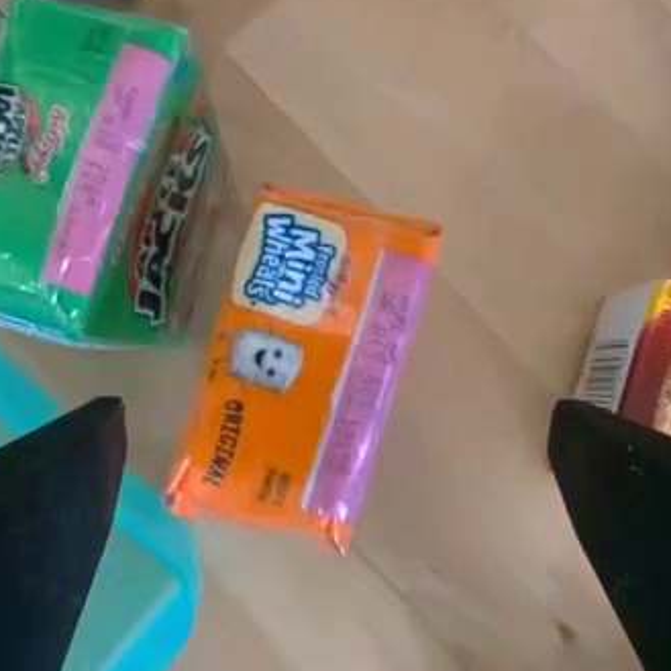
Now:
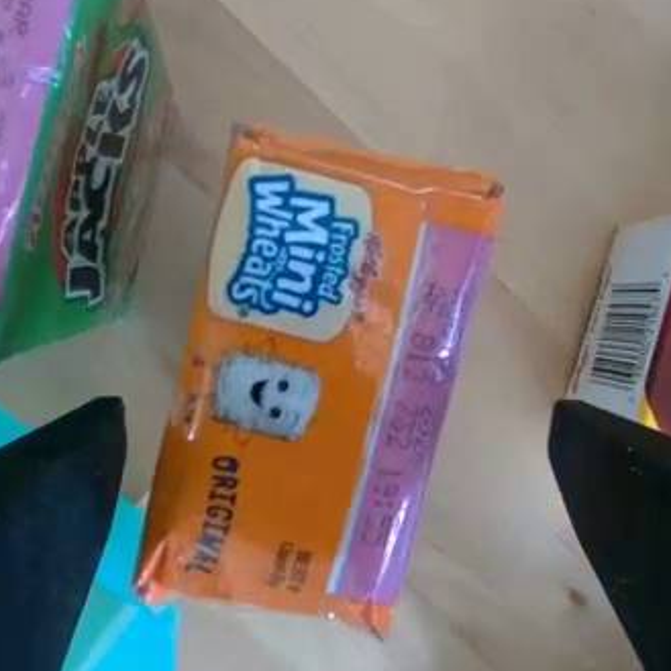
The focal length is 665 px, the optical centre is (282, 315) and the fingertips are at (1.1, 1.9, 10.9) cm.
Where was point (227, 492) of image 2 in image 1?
[234, 426]
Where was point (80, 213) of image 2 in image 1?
[150, 248]
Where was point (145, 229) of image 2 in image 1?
[201, 275]
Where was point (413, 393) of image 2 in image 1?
[369, 367]
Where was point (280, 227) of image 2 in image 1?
[282, 247]
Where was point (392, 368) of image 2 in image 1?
[353, 347]
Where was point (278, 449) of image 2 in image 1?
[271, 398]
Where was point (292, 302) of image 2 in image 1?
[287, 298]
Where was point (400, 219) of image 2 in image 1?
[365, 246]
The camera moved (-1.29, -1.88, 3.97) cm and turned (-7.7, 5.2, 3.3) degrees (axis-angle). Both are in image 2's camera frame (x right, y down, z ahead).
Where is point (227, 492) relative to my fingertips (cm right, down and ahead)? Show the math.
Same point in image 1: (234, 426)
Lens distortion: small
Corrected for the turn = (234, 426) rotated by (7.7, -5.2, -3.3) degrees = (178, 341)
Parallax in y = 341 - 492 = -151 px
Pixels from centre = 341 - 315 = 26 px
Depth = (focal length · move down - pixels from centre · move ahead) / parallax = (665 · (-1.88) - 26 · 3.97) / (-151) = (-1250.2 - 103.22) / (-151) = -1353.42 / (-151) = 9.0 cm
Right of the camera = (x - centre x) · depth / focal length = (227 - 282) · 9.0 / 665 = -0.7 cm
Down from the camera = (y - centre y) · depth / focal length = (492 - 315) · 9.0 / 665 = 2.4 cm
From the fingertips = (right, down, depth) - fingertips = (-0.7, 2.4, 9.0) - (1.1, 1.9, 10.9) = (-1.8, 0.5, -1.9) cm
Between the fingers? yes
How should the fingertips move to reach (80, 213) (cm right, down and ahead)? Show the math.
Same point in image 1: (150, 248)
Lens distortion: small
Corrected for the turn = (150, 248) rotated by (7.7, -5.2, -3.3) degrees = (76, 163)
Parallax in y = 163 - 213 = -50 px
Pixels from centre = 163 - 315 = -152 px
Depth = (focal length · move down - pixels from centre · move ahead) / parallax = (665 · (-1.88) - (-152) · 3.97) / (-50) = (-1250.2 - (-603.44)) / (-50) = -646.76 / (-50) = 12.9 cm
Right of the camera = (x - centre x) · depth / focal length = (80 - 282) · 12.9 / 665 = -3.9 cm
Down from the camera = (y - centre y) · depth / focal length = (213 - 315) · 12.9 / 665 = -2.0 cm
From the fingertips = (right, down, depth) - fingertips = (-3.9, -2.0, 12.9) - (1.1, 1.9, 10.9) = (-5.0, -3.9, 2.0) cm
Between the fingers? no
